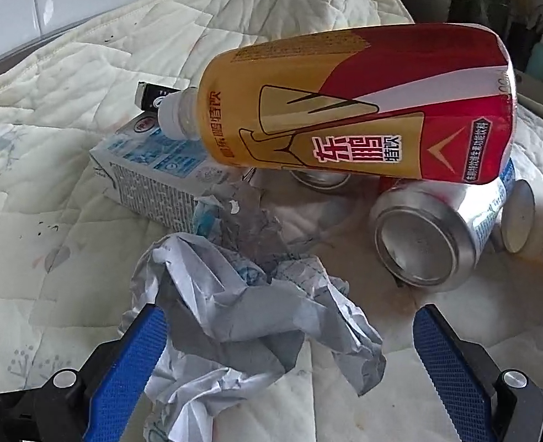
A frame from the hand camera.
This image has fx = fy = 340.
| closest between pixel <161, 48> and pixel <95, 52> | pixel <95, 52> |
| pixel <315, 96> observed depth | 12.8 centimetres |
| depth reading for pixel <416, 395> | 13.8 centimetres |
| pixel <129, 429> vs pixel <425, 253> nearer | pixel <129, 429> |
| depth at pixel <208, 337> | 13.8 centimetres |
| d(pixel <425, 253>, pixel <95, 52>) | 28.8 centimetres |
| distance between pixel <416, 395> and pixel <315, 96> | 14.4 centimetres |
